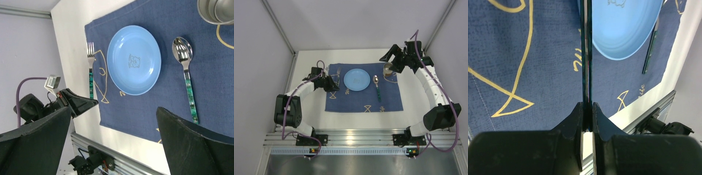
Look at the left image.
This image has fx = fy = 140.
| lens-to-green-handled spoon near [186, 73] distance | 33 centimeters |
| fingertip distance (the light blue plate near [134, 60]) | 31 centimeters |
| the steel cup near [215, 11] depth along approach from fingertips | 21 centimeters |
